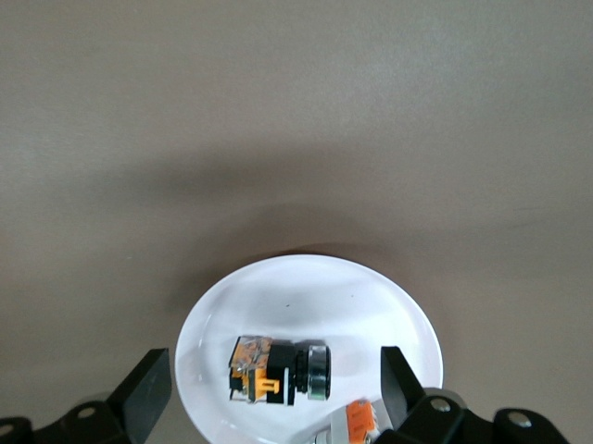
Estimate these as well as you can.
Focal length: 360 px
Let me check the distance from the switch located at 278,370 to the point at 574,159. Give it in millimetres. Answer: About 230 mm.
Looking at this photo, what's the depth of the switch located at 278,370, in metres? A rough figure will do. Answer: About 0.23 m.
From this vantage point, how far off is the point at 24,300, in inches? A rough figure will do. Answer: About 10 in.
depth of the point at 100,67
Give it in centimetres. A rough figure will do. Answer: About 22 cm.
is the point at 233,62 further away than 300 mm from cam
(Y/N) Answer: N.
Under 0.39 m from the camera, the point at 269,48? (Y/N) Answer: Y.
